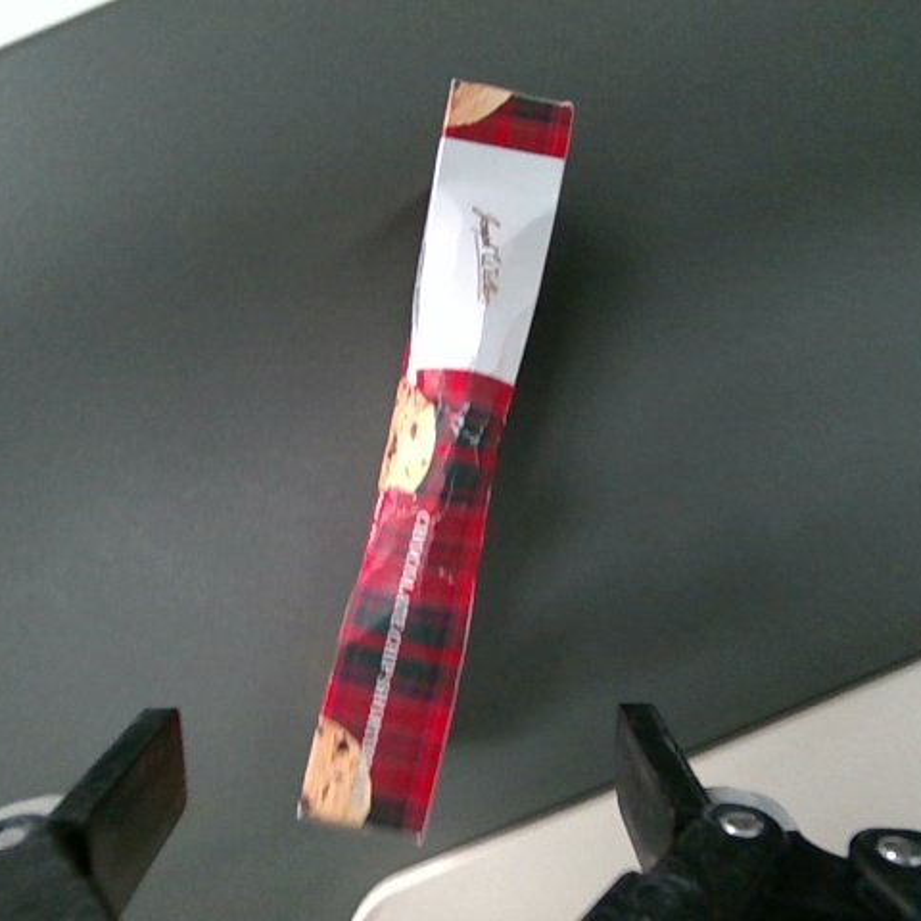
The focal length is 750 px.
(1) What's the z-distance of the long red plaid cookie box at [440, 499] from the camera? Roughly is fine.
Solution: Looks like 22cm.
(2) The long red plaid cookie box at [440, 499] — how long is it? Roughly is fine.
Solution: 23cm end to end.
